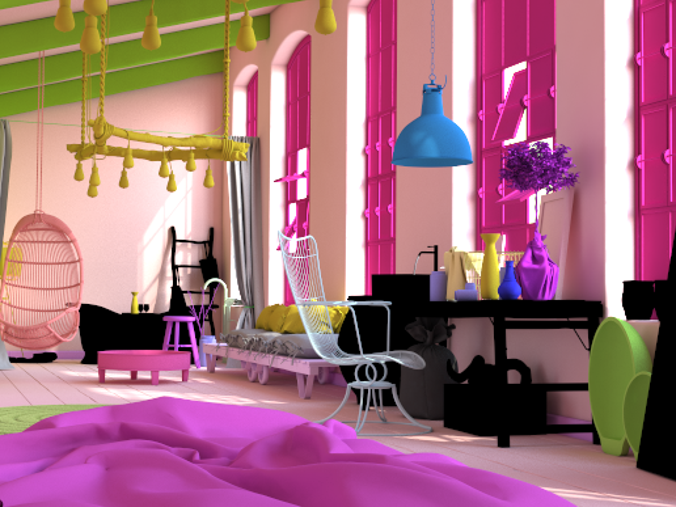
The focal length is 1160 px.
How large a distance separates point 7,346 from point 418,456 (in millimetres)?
12339

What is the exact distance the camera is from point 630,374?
21.0ft

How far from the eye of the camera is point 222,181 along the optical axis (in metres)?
15.5

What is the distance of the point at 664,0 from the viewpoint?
6628 mm

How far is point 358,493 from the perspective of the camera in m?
2.41

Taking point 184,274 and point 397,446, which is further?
point 184,274

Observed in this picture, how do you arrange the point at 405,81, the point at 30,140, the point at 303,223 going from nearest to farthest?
the point at 405,81
the point at 303,223
the point at 30,140

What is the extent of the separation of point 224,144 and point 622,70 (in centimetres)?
469

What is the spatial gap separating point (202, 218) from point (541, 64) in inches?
320

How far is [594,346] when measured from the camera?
6.44 meters

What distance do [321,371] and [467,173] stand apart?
10.1 feet

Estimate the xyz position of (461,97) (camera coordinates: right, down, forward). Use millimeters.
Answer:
(925, -1170, 8780)

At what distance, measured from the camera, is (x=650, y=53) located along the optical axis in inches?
266

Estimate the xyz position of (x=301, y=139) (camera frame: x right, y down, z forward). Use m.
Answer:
(-0.41, -1.27, 12.96)

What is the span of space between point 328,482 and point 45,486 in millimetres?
616

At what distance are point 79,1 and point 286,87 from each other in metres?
3.59

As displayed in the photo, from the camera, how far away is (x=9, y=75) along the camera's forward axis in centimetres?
1247

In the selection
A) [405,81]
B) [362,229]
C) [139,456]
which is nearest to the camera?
[139,456]

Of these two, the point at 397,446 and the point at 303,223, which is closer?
the point at 397,446

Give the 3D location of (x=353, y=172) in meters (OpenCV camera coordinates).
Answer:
(0.14, -0.76, 10.95)

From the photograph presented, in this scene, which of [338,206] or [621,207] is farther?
[338,206]

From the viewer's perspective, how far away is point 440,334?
8.02m

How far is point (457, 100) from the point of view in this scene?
28.8 ft
